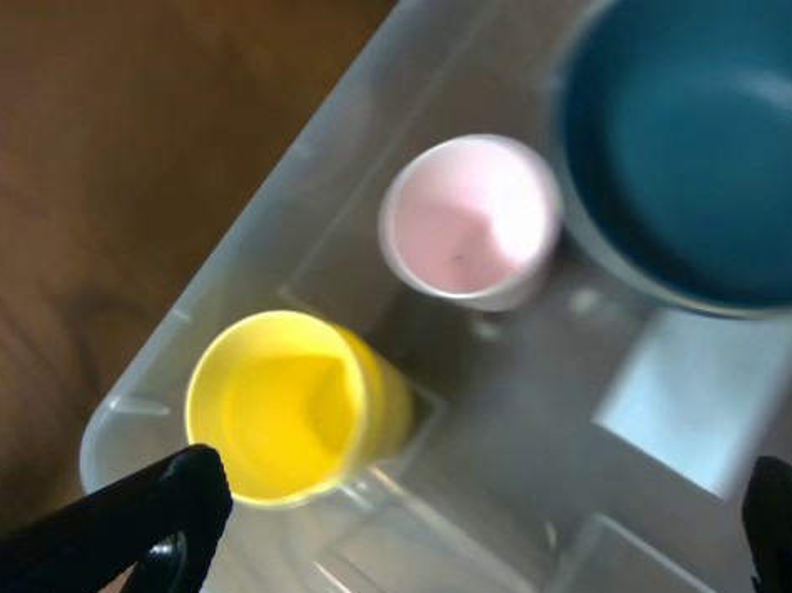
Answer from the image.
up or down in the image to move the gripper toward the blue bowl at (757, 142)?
up
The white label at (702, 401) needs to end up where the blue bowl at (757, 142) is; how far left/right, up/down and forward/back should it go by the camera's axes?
right: 2.8 cm, up: 14.1 cm and back: 0.5 cm
